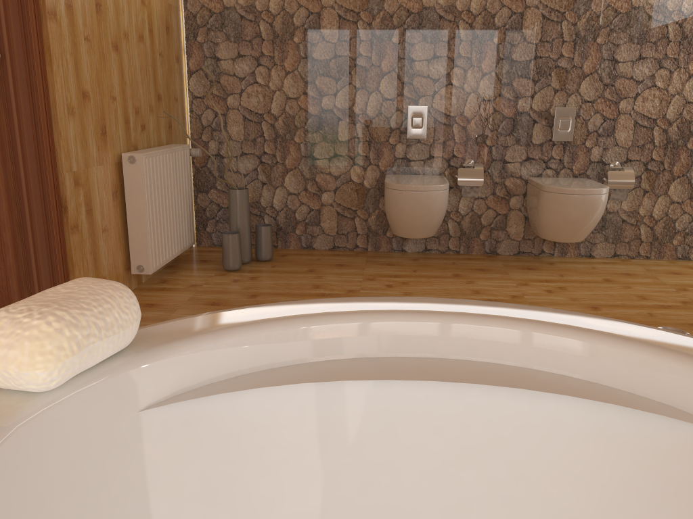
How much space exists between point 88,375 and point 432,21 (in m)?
3.42

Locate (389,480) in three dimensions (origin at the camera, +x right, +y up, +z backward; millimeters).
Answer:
(54, -278, -756)

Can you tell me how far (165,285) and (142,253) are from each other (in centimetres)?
26

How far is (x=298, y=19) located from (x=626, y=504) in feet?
11.3

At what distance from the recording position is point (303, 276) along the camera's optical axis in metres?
3.37

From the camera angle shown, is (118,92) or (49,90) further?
(118,92)

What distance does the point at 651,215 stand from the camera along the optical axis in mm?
3726

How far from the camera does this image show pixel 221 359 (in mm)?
670

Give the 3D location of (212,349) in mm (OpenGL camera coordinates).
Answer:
(-148, -100, -662)

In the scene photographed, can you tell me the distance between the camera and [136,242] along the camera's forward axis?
2967 millimetres

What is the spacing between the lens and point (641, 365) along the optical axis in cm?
65

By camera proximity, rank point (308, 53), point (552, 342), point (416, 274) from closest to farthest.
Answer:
point (552, 342), point (416, 274), point (308, 53)

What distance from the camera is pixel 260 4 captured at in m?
3.59

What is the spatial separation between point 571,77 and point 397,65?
1032 mm

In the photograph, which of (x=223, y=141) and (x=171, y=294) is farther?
(x=223, y=141)

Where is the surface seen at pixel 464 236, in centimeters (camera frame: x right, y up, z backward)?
(76, 15, -385)

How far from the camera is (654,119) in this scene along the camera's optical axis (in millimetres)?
3583

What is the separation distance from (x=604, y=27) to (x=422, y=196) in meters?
1.48

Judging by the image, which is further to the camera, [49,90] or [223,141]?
[223,141]

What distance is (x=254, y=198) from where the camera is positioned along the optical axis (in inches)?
153

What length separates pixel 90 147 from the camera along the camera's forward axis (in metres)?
2.61

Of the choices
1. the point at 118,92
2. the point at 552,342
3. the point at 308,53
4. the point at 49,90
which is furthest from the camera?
the point at 308,53

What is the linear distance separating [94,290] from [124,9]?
9.08ft
